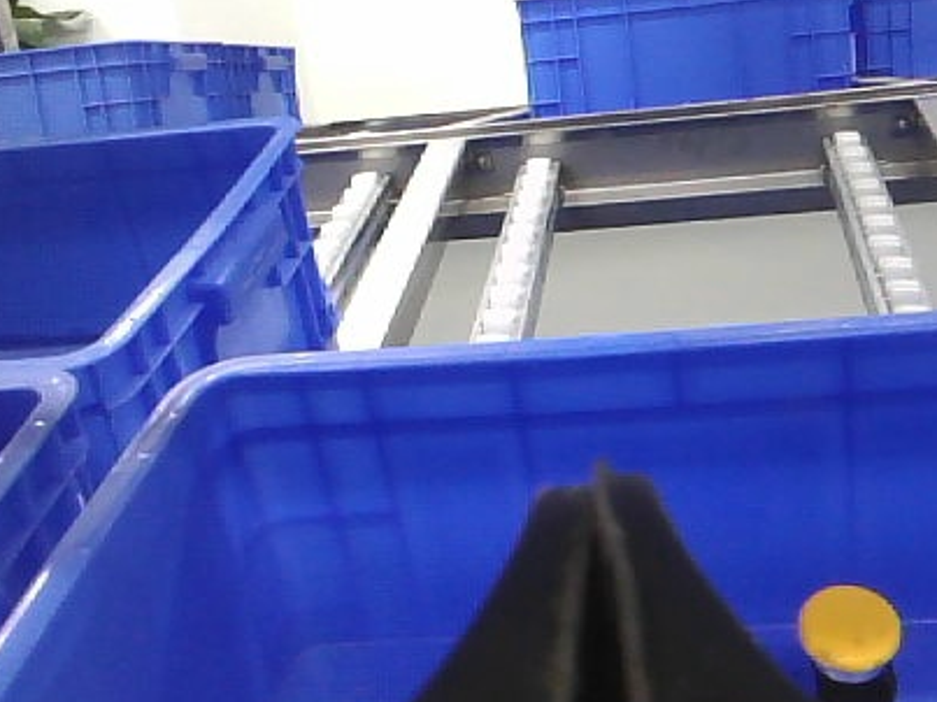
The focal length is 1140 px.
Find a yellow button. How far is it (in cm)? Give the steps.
Location: (849, 628)
Edges: (798, 629), (900, 629)
Size in pixels = 900 - 798 = 102 px
Real size ≈ 3.7 cm
Distance from the camera = focal length * real size / size in pixels = 1140 * 3.7 / 102 = 41.4 cm
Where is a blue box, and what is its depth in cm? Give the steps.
Location: (752, 36)
Edges: (527, 60), (848, 25)
Size in pixels = sqrt((848 - 527)^2 + (60 - 25)^2) = 323 px
Real size ≈ 39.7 cm
Distance from the camera = focal length * real size / size in pixels = 1140 * 39.7 / 323 = 140.1 cm
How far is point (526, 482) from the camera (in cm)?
49.9
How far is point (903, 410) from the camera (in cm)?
46.8
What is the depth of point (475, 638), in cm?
8.5
